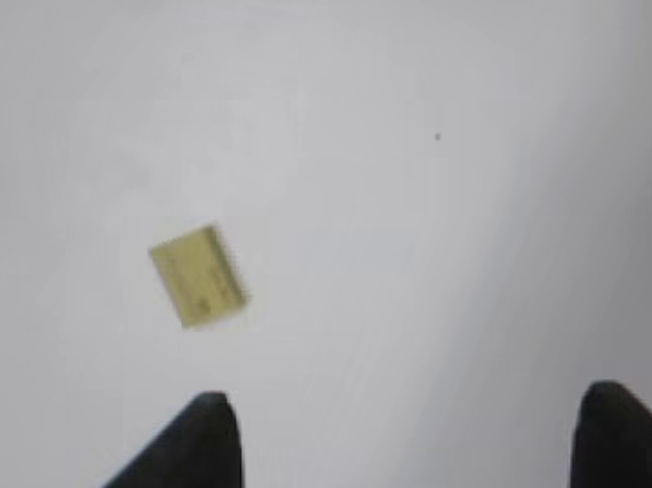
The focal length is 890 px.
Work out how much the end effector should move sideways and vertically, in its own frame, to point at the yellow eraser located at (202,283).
left 6.9 cm, down 6.1 cm
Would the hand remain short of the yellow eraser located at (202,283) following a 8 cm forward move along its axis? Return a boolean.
true
